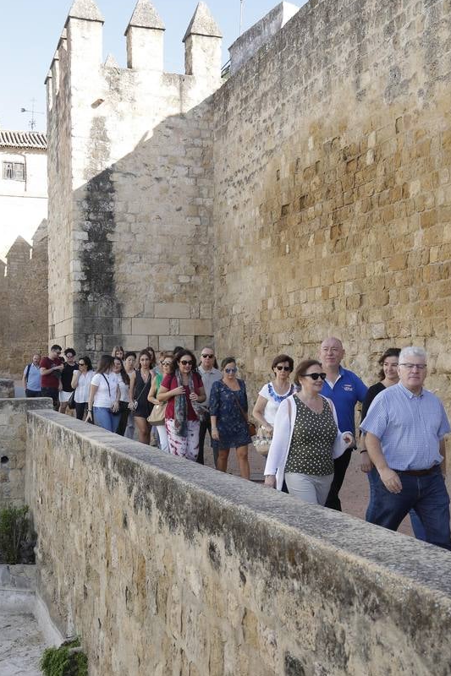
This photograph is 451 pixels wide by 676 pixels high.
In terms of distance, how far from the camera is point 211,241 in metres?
14.9

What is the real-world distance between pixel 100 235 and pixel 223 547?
1190cm

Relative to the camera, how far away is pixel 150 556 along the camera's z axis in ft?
12.0

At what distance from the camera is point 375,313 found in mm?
9308

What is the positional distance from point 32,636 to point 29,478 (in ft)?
5.94

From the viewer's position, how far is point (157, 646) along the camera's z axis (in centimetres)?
352

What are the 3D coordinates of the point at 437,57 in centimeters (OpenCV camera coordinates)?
(213, -282, 824)

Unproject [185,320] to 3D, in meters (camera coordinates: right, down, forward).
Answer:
(-0.71, -0.31, 14.72)

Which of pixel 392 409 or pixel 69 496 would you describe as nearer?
pixel 392 409

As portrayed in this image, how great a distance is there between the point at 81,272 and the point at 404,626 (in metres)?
12.7

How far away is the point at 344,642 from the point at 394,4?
8.41 m

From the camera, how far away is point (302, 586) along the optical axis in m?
2.21

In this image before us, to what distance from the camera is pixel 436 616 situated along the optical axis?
1673mm

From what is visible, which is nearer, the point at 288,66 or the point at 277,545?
the point at 277,545

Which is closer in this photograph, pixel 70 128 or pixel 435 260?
pixel 435 260

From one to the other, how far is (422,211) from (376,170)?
1.19 meters

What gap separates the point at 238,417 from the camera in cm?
707

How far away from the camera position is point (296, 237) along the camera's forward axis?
37.7 feet

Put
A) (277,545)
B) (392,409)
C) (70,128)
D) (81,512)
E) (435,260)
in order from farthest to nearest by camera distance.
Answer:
(70,128), (435,260), (81,512), (392,409), (277,545)

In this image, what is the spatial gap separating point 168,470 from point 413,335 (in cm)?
546

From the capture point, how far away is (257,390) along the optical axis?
42.0ft

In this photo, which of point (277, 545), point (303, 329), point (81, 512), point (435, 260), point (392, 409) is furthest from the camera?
point (303, 329)

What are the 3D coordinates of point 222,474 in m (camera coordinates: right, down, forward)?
(-0.01, 0.58, 3.46)
